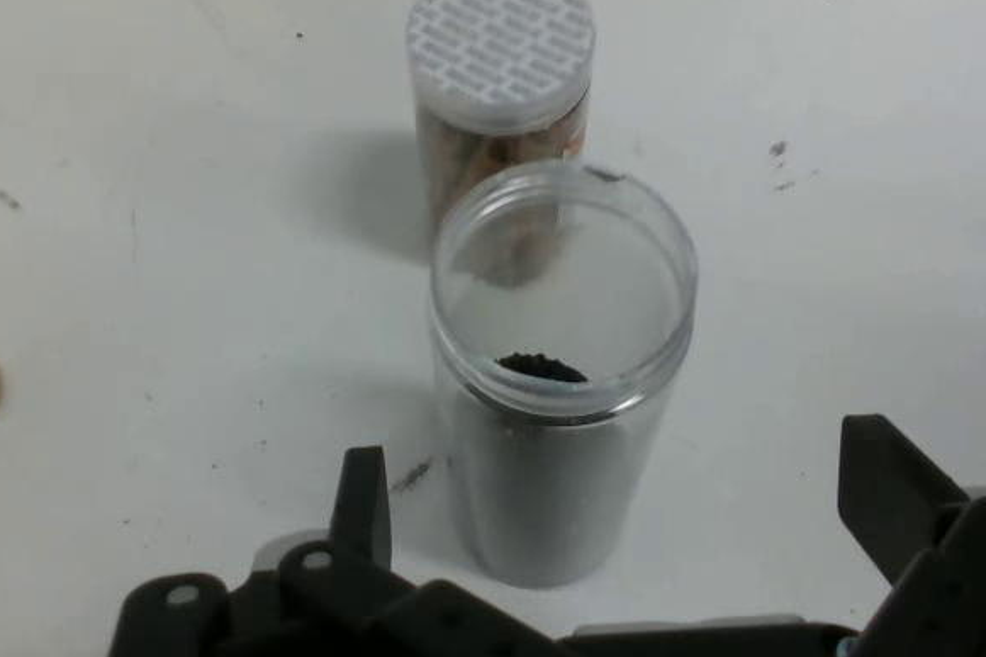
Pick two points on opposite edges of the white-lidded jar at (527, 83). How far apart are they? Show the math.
Real size ≈ 5.9 cm
Edge pixels: (414, 97), (591, 76)
Apparent size = sqrt((591 - 414)^2 + (97 - 76)^2) = 178 px
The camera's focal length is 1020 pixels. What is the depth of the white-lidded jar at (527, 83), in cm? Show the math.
Depth = focal length * real size / apparent size = 1020 * 5.9 / 178 = 33.8 cm
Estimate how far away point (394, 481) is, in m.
0.398
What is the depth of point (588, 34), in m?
0.340
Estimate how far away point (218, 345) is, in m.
0.428
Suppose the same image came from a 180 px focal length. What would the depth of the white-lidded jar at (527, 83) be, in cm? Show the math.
Depth = focal length * real size / apparent size = 180 * 5.9 / 178 = 6.0 cm
